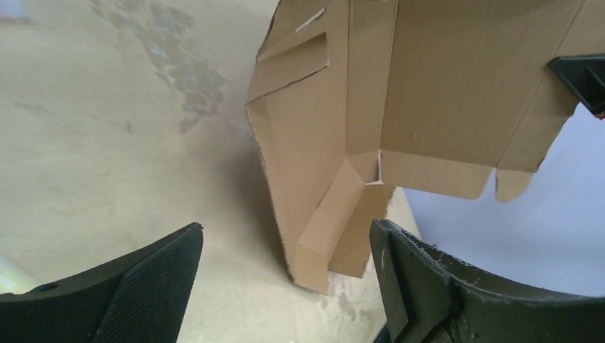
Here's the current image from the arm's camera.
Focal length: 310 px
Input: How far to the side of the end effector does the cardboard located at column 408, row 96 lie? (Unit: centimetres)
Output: Right: 14.6 cm.
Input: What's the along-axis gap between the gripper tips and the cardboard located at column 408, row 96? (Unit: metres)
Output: 0.274 m.
